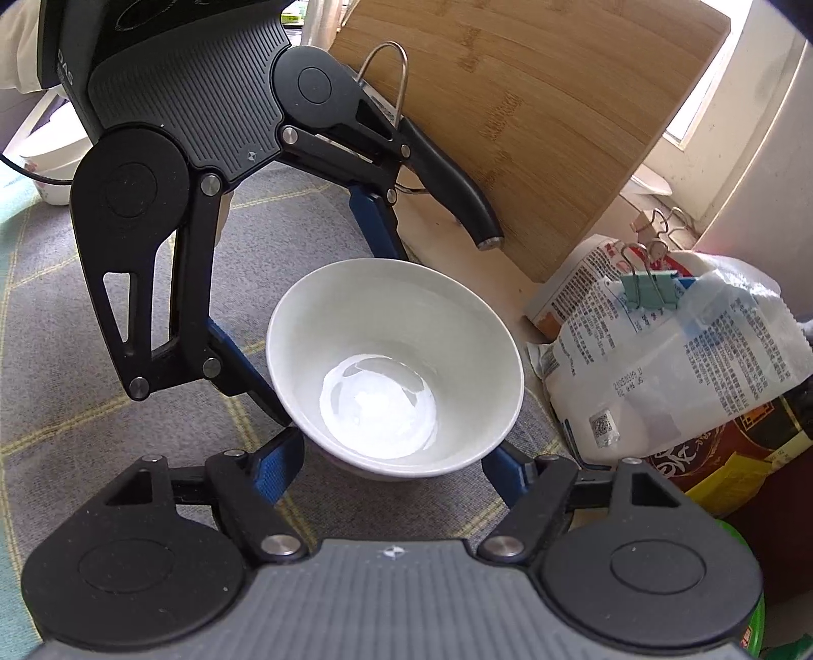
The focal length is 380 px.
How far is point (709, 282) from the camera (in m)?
0.132
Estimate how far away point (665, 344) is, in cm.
15.8
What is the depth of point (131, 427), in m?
0.159
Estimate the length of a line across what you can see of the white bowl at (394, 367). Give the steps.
Actual span ≈ 9.6 cm
Edge pixels: (270, 321), (516, 415)
Span in the image = √((516 − 270)² + (415 − 321)²) = 263 px
